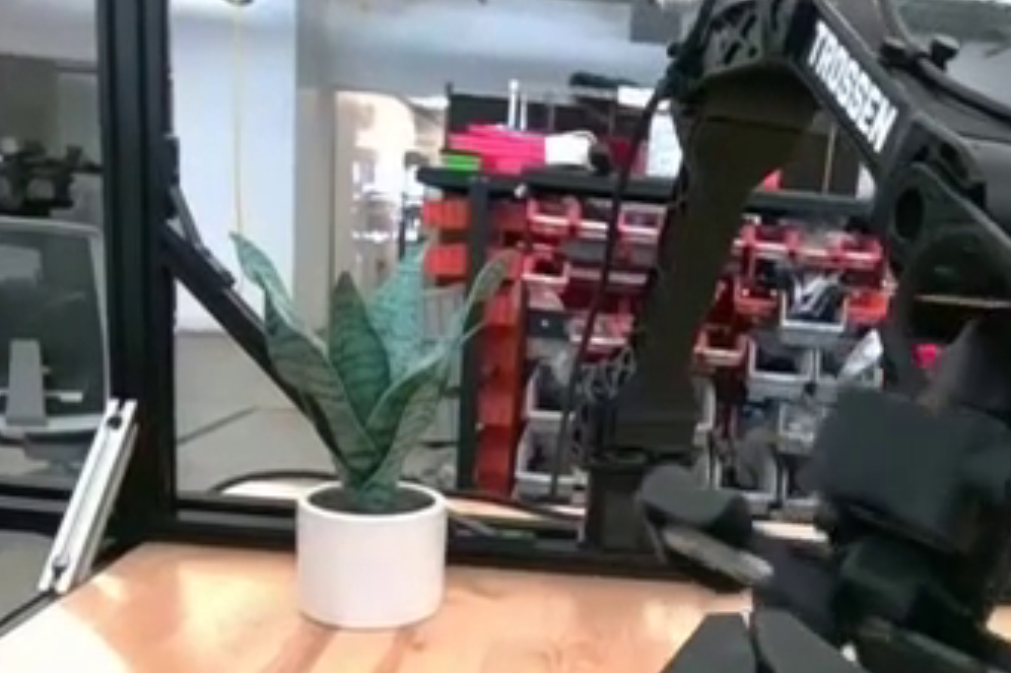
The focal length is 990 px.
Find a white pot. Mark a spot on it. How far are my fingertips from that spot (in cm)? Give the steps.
Where the fingertips would meet: at (743, 650), depth ≈ 10.9 cm
White pot: at (369, 555), depth ≈ 61.8 cm
Ahead = object depth − fingertip depth = 61.8 − 10.9 = 50.9 cm
Right of the fingertips ≈ -18.5 cm
Down from the fingertips ≈ 2.8 cm
Total distance = √(ahead² + right² + down²) = √(50.9² + (-18.5)² + 2.8²) = 54.2 cm
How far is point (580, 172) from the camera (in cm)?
231.0
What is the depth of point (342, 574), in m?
0.620
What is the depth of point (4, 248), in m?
3.045
